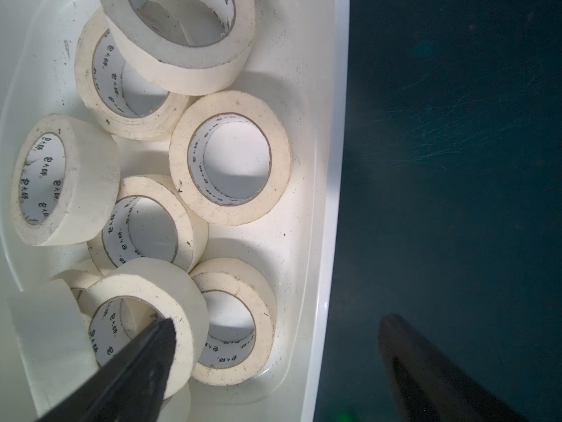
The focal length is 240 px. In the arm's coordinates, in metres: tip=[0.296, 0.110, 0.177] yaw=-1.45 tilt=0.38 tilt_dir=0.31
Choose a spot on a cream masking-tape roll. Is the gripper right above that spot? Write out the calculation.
Cream masking-tape roll: pixel (67, 167)
Going straight down, the gripper lands at: (283, 240)
Offset right in the picture ≈ -0.185 m
Offset up in the picture ≈ 0.070 m
Picture right, in the arm's axes = (cos(yaw), sin(yaw)) = (cos(-1.45), sin(-1.45)) = (0.121, -0.993)
Picture up, in the arm's axes = (-sin(yaw), cos(yaw)) = (0.993, 0.121)
Move = offset right * picture right + offset up * picture up = -0.185 * (0.121, -0.993) + 0.070 * (0.993, 0.121) = (0.047, 0.192) m
New position = tip + move = (0.296, 0.110) + (0.047, 0.192) = (0.343, 0.302) m
Distance to move = sqrt(0.047^2 + 0.192^2) = 0.198 m
Lined up (within 0.02 m)? 0.198 >= 0.02, so no
